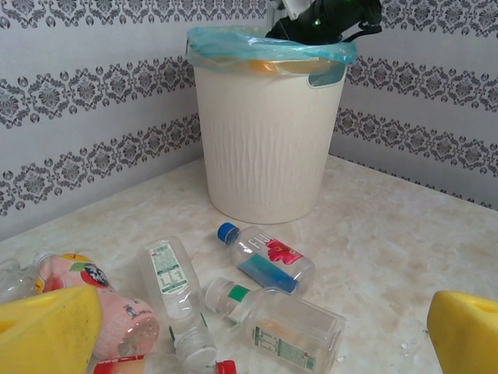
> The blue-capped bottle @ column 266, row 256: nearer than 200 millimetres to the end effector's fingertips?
no
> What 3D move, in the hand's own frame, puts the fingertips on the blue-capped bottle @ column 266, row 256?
3 millimetres right, 205 millimetres down and 282 millimetres forward
